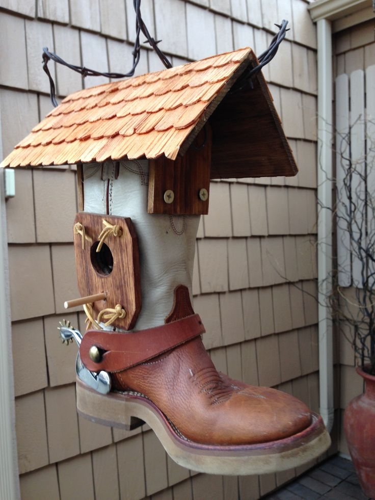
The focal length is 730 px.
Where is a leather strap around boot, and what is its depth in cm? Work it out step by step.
Pixel: (136, 344)
Edge pixels: (80, 357), (204, 326)
Span in the image = √((204 - 80)² + (357 - 326)²) = 128 px
Actual span ≈ 14.7 cm
Distance from the camera = focal length · actual span / span in the image = 730 · 14.7 / 128 = 83.8 cm
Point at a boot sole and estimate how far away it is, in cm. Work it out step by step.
Pixel: (201, 453)
Edge pixels: (78, 408), (319, 455)
Span in the image = √((319 - 78)² + (455 - 408)²) = 246 px
Actual span ≈ 25.8 cm
Distance from the camera = focal length · actual span / span in the image = 730 · 25.8 / 246 = 76.6 cm
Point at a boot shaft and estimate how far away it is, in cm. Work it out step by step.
Pixel: (150, 232)
Edge pixels: (109, 161), (171, 308)
Span in the image = √((171 - 109)² + (308 - 161)²) = 160 px
Actual span ≈ 18.7 cm
Distance from the camera = focal length · actual span / span in the image = 730 · 18.7 / 160 = 85.3 cm
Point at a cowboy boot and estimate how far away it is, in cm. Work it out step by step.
Pixel: (181, 357)
Edge pixels: (84, 165), (245, 471)
Span in the image = √((245 - 84)² + (471 - 165)²) = 346 px
Actual span ≈ 39.3 cm
Distance from the camera = focal length · actual span / span in the image = 730 · 39.3 / 346 = 82.9 cm
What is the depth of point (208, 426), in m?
0.767
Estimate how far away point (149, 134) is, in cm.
78.5
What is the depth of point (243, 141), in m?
0.934
